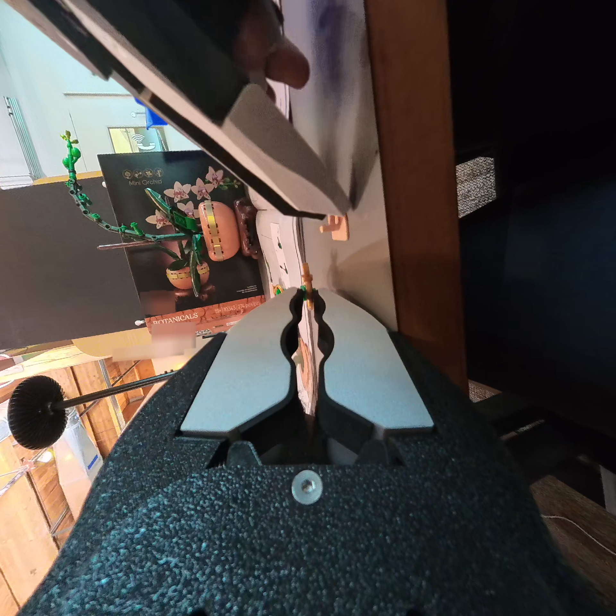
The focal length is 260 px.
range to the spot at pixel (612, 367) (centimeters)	13.5
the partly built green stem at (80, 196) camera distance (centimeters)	32.8
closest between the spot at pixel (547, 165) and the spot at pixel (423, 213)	spot at pixel (423, 213)
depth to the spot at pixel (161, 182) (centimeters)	38.5
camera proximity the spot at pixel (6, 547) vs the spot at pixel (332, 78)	spot at pixel (332, 78)
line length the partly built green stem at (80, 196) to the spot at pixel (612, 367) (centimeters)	51.7
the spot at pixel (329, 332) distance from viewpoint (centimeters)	9.7
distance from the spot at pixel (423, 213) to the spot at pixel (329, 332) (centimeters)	5.5
